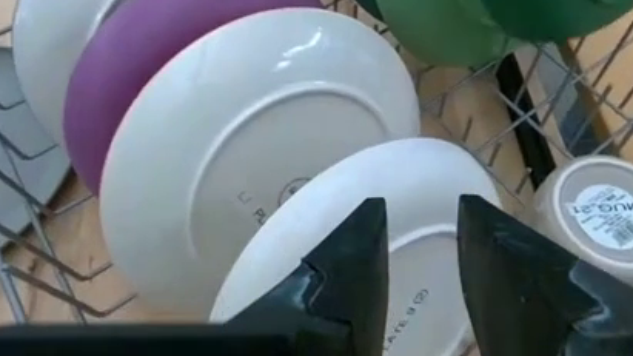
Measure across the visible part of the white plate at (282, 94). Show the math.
Real size ≈ 19.0 cm
Edge pixels: (111, 251), (372, 30)
Apparent size = sqrt((372 - 111)^2 + (251 - 30)^2) = 342 px
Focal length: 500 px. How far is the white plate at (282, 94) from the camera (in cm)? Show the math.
Distance = focal length * real size / apparent size = 500 * 19.0 / 342 = 27.8 cm
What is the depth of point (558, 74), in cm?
52.6
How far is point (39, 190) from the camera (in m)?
0.455
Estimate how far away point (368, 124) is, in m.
0.306
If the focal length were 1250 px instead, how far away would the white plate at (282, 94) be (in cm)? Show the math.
Distance = focal length * real size / apparent size = 1250 * 19.0 / 342 = 69.4 cm
